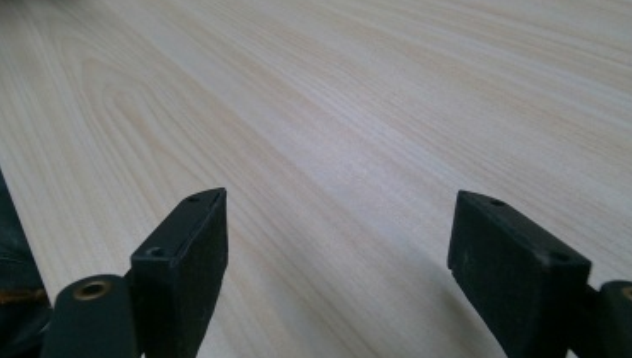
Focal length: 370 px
**How far away from the viewer does the surface at (92, 58) sit in centimeters? Number only.**
22.7

**Guess how far the surface at (501, 132) is from the lens. Give it in centimeters. Number only.**
13.9

**What is the depth value of the surface at (626, 55) in centimeters? Number only.**
14.5

